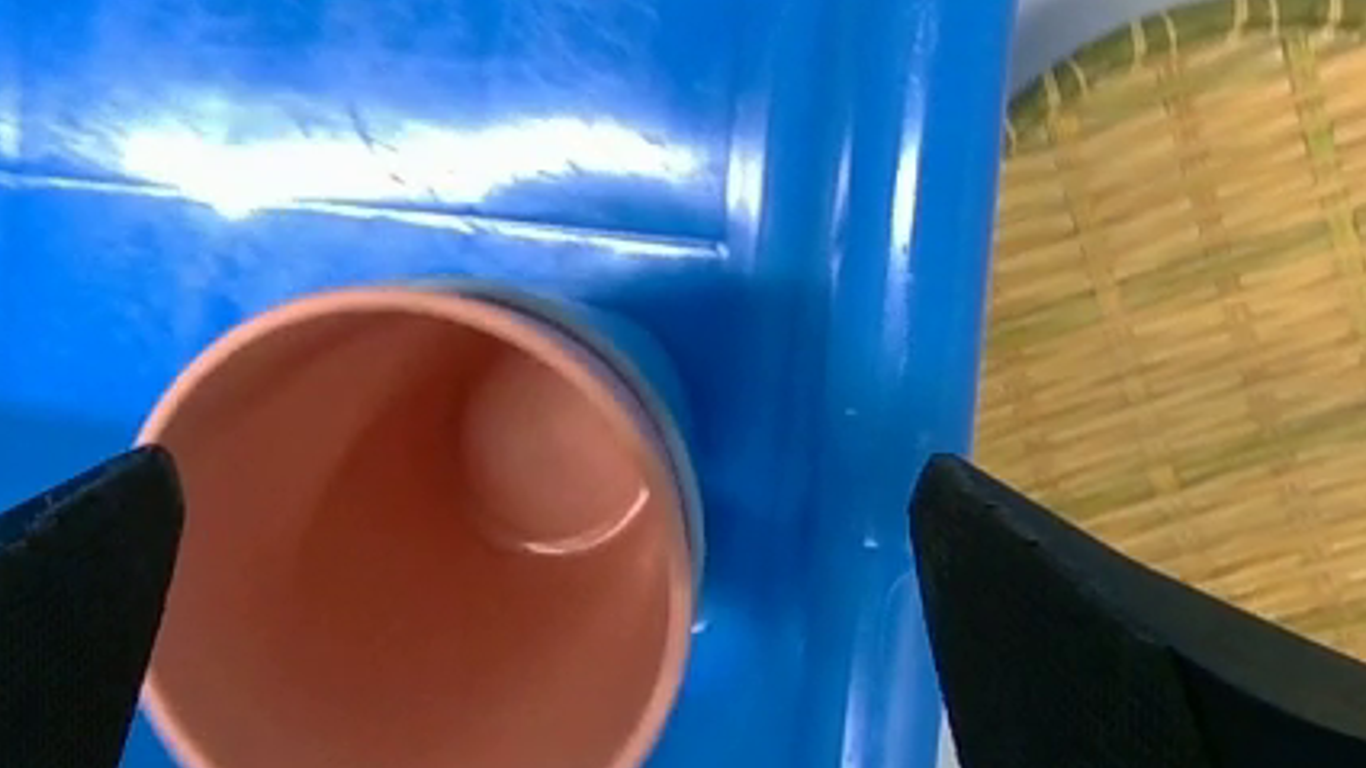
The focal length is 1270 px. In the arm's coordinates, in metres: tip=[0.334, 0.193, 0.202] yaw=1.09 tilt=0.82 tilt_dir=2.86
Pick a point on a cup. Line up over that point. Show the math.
Cup: pixel (419, 631)
Where the gripper would land: (621, 413)
Error right in the image ≈ -0.048 m
Error up in the image ≈ -0.051 m
Image right, in the arm's axes = (cos(yaw), sin(yaw)) = (cos(1.09), sin(1.09)) = (0.462, 0.887)
Image up, in the arm's axes = (-sin(yaw), cos(yaw)) = (-0.887, 0.462)
Move = error right · image right + error up · image up = -0.048 · (0.462, 0.887) + (-0.051) · (-0.887, 0.462) = (0.023, -0.066) m
Target = tip + move = (0.334, 0.193) + (0.023, -0.066) = (0.357, 0.127) m
Length of the move = √(0.023² + (-0.066)²) = 0.070 m
Lined up already (within 0.02 m)? 0.070 ≥ 0.02, so no
